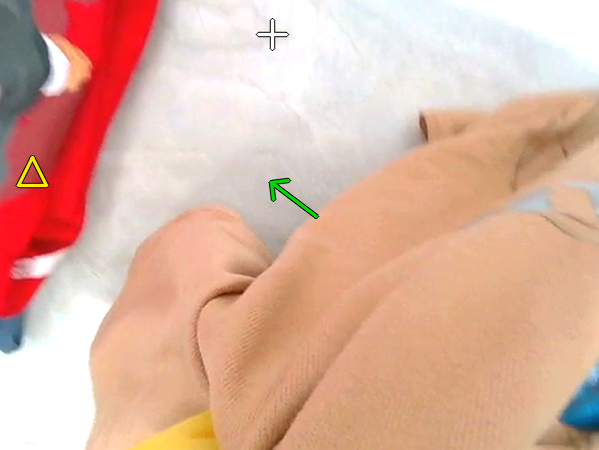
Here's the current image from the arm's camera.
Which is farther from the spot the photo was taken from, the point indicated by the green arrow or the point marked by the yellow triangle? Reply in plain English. From the camera's viewpoint, the farther of the point indicated by the green arrow and the point marked by the yellow triangle is the point indicated by the green arrow.
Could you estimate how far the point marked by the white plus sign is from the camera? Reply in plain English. The z-distance from the camera to the point marked by the white plus sign is 30.1 centimeters.
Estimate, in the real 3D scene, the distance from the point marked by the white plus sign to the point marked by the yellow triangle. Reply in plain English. A straight line from the point marked by the white plus sign to the point marked by the yellow triangle would be 15.6 centimeters long.
